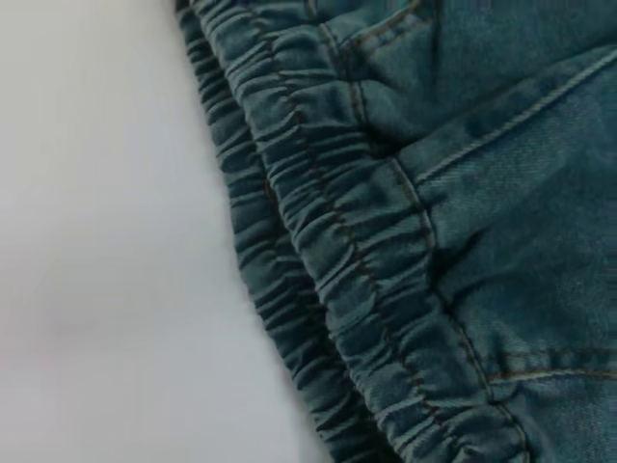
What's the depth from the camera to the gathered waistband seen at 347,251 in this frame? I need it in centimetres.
It's 18.2 cm away.
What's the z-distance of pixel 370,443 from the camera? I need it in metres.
Roughly 0.181 m.
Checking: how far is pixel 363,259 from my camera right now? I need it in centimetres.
Its depth is about 18.2 cm.
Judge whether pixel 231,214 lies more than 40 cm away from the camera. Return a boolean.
False
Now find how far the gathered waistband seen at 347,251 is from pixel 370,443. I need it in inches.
They're about 2.3 in apart.
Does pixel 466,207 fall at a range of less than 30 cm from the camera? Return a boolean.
True
